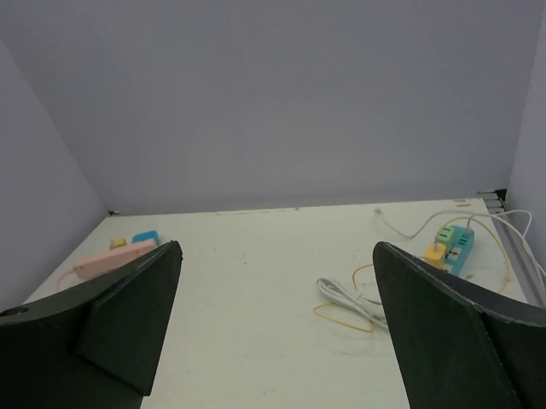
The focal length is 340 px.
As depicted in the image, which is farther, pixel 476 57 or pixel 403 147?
pixel 403 147

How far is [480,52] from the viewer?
2.086ft

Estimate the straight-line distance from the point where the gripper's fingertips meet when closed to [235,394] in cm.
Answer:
47.5

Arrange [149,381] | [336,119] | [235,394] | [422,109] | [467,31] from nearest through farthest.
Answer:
1. [149,381]
2. [235,394]
3. [467,31]
4. [422,109]
5. [336,119]

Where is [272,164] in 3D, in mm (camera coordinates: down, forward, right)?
(-121, 885, -19)

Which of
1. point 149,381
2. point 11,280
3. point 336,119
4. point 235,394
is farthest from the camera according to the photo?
point 11,280

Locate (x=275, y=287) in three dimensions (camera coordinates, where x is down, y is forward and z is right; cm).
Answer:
(16.1, 69.6, -1.0)

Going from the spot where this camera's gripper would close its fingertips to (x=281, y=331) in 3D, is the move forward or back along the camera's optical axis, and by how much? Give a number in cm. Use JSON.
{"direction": "forward", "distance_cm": 45.6}

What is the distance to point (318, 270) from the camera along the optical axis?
2.324ft

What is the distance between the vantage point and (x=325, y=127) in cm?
79.3

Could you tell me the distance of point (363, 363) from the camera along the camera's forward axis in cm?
52.5

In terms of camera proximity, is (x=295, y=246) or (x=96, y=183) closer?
(x=295, y=246)

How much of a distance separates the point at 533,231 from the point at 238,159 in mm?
683

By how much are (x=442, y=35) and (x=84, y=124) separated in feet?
3.037

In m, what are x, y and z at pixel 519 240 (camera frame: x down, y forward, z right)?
(0.061, 0.655, 0.474)

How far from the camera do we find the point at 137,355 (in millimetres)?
105

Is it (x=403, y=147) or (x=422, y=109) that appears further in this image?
(x=403, y=147)

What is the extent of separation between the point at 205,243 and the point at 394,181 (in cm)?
50.6

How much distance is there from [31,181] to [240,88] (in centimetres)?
63.3

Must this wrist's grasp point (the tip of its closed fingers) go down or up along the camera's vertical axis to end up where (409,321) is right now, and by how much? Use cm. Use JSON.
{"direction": "down", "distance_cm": 1.9}

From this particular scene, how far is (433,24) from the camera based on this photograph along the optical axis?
62.4 centimetres

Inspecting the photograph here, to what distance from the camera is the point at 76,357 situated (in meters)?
0.074

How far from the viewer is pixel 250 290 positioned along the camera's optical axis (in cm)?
70.2

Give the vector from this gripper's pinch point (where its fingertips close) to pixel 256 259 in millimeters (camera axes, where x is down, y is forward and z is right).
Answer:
(97, 630, -53)

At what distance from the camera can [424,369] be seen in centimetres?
9.9

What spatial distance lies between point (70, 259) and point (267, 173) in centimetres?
61.7

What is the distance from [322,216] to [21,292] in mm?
810
